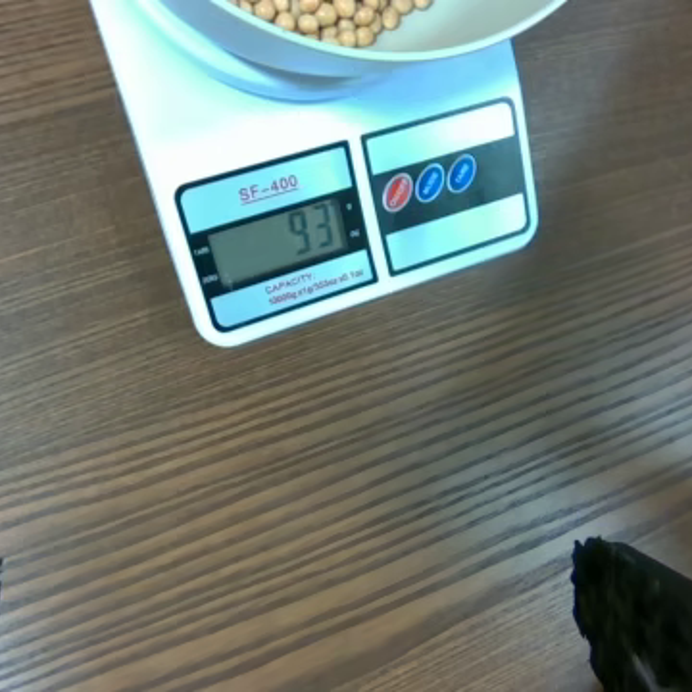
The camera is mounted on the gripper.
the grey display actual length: 2.0 inches.
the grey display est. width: 0.8 inches.
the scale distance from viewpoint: 9.3 inches.
